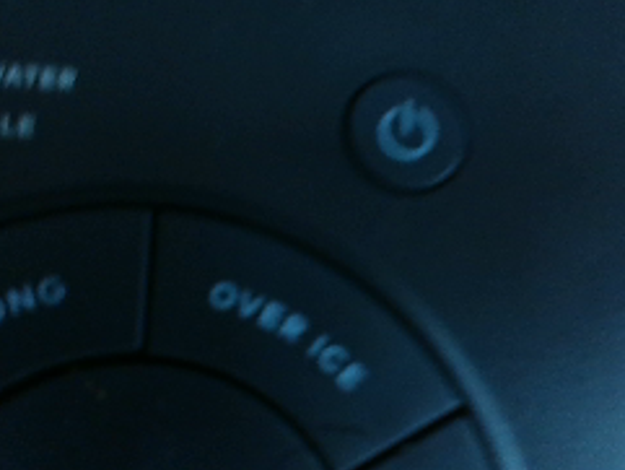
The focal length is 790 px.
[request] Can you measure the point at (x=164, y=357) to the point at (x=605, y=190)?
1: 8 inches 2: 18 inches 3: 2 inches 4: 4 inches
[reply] 3: 2 inches
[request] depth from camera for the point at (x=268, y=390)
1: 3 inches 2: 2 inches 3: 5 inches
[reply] 1: 3 inches
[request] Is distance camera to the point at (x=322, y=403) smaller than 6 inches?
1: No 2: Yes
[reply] 2: Yes
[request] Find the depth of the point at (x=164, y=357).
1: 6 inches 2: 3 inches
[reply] 2: 3 inches
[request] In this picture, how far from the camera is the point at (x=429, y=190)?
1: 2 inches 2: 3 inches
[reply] 2: 3 inches
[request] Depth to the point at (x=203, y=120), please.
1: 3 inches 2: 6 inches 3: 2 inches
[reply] 1: 3 inches
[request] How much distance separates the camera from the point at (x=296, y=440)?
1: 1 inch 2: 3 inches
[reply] 2: 3 inches
